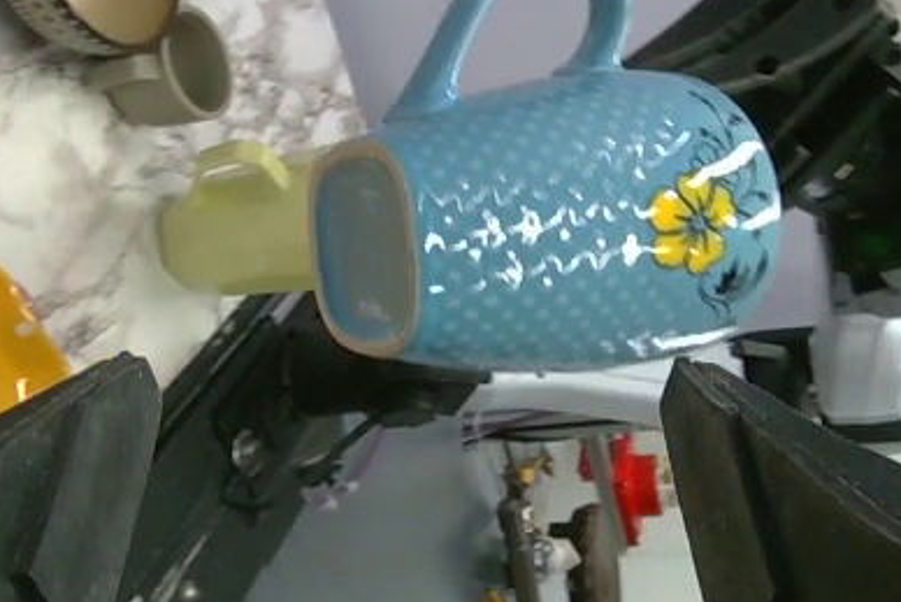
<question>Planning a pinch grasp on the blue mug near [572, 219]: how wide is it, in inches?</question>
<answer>4.4 in</answer>
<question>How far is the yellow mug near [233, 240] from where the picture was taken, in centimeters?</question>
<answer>52.5 cm</answer>
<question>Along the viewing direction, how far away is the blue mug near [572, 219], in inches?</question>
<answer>8.0 in</answer>
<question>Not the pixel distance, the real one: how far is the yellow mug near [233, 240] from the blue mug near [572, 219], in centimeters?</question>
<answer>35.7 cm</answer>
